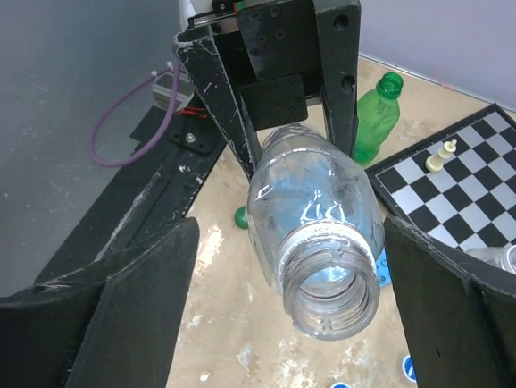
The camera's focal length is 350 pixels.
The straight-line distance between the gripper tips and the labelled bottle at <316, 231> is 4.2 cm.
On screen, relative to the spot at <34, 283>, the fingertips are higher.
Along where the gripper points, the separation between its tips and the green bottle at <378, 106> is 27.5 cm.
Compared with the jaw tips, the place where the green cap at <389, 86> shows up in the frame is higher.
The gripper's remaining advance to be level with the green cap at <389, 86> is 27.7 cm.
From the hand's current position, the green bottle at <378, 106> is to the right.
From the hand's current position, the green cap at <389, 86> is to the right.
